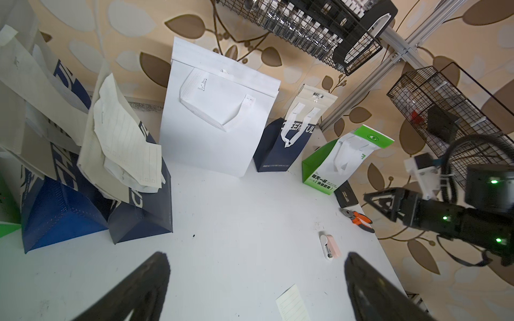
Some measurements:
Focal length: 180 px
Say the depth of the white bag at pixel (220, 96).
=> 39.0 cm
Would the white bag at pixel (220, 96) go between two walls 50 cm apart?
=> yes
